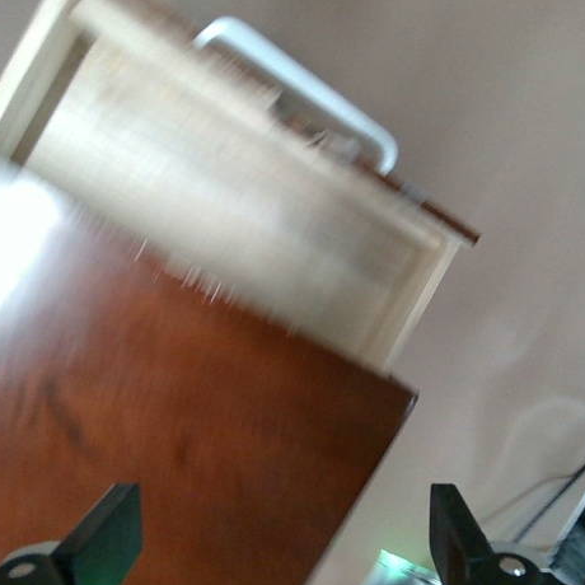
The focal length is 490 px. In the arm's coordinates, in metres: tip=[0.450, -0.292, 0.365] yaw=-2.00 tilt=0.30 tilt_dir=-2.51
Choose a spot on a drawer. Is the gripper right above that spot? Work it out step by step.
Drawer: at (237, 214)
Going straight down, the gripper lands at: (232, 348)
Offset right in the image ≈ 0.016 m
Offset up in the image ≈ 0.082 m
Image right, in the arm's axes = (cos(yaw), sin(yaw)) = (cos(-2.00), sin(-2.00)) = (-0.416, -0.909)
Image up, in the arm's axes = (-sin(yaw), cos(yaw)) = (0.909, -0.416)
Move = offset right × image right + offset up × image up = 0.016 × (-0.416, -0.909) + 0.082 × (0.909, -0.416) = (0.068, -0.049) m
Target = tip + move = (0.450, -0.292) + (0.068, -0.049) = (0.518, -0.341) m
Length of the move = √(0.068² + (-0.049)²) = 0.084 m
Lined up (within 0.02 m)? 0.084 ≥ 0.02, so no
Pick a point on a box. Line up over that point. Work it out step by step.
Box: at (135, 419)
Going straight down, the gripper lands at: (232, 348)
Offset right in the image ≈ -0.063 m
Offset up in the image ≈ -0.040 m
Image right, in the arm's axes = (cos(yaw), sin(yaw)) = (cos(-2.00), sin(-2.00)) = (-0.416, -0.909)
Image up, in the arm's axes = (-sin(yaw), cos(yaw)) = (0.909, -0.416)
Move = offset right × image right + offset up × image up = -0.063 × (-0.416, -0.909) + (-0.040) × (0.909, -0.416) = (-0.010, 0.074) m
Target = tip + move = (0.450, -0.292) + (-0.010, 0.074) = (0.440, -0.218) m
Length of the move = √((-0.010)² + 0.074²) = 0.075 m
Lined up before the move (within 0.02 m)? 0.075 ≥ 0.02, so no
